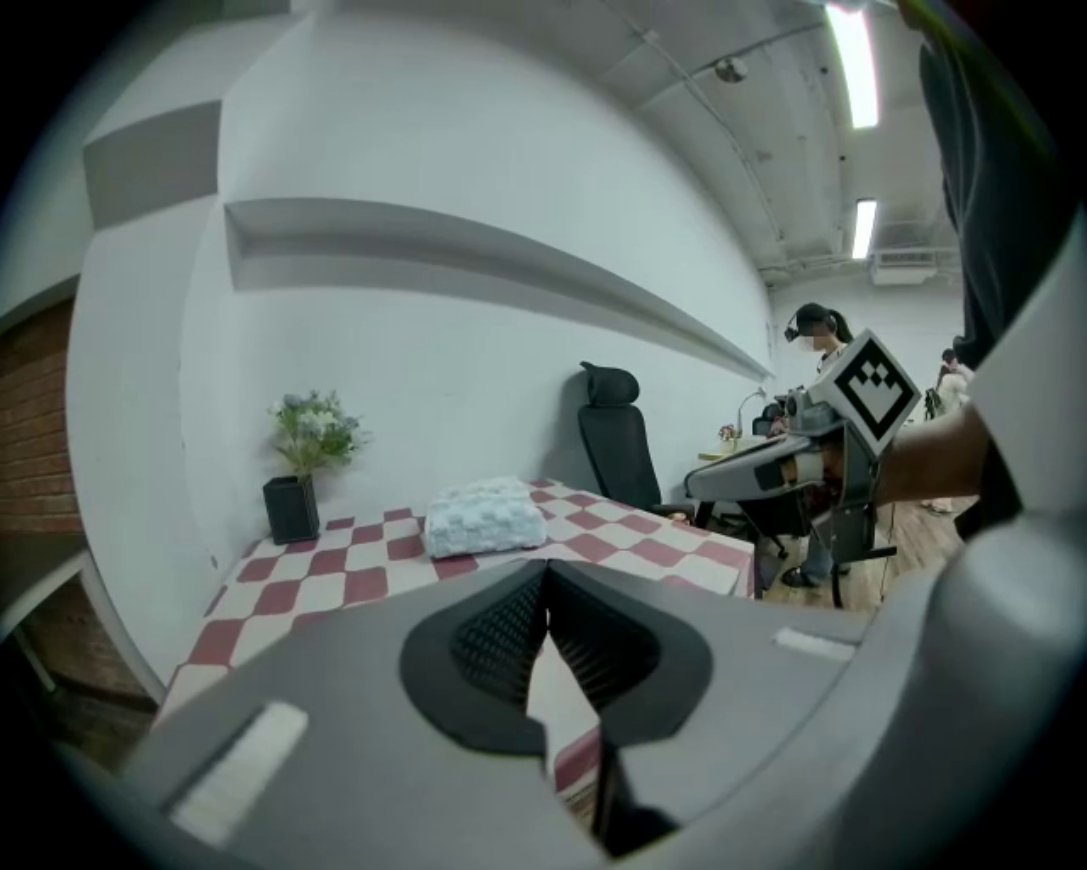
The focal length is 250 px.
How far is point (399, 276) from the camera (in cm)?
58.9
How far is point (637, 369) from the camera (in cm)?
118.3
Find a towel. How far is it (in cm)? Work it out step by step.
Location: (484, 515)
Edges: (424, 524), (539, 509)
Span in the image = √((539 - 424)² + (524 - 509)²) = 116 px
Actual span ≈ 18.6 cm
Depth = focal length × actual span / span in the image = 250 × 18.6 / 116 = 40.1 cm
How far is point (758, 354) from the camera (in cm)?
228.5
